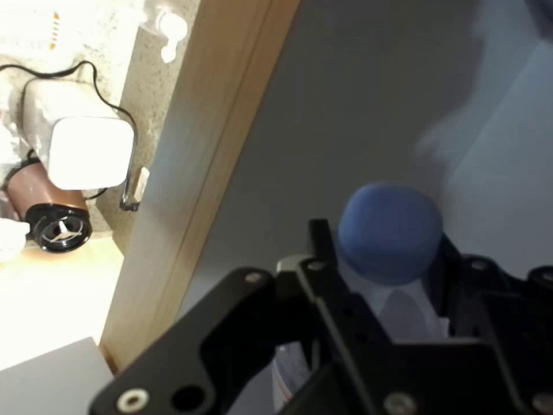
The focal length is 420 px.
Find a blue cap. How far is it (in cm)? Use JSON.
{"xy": [390, 229], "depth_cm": 15.0}
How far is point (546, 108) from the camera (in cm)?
35.6
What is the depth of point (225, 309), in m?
0.105
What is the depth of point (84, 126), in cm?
66.3
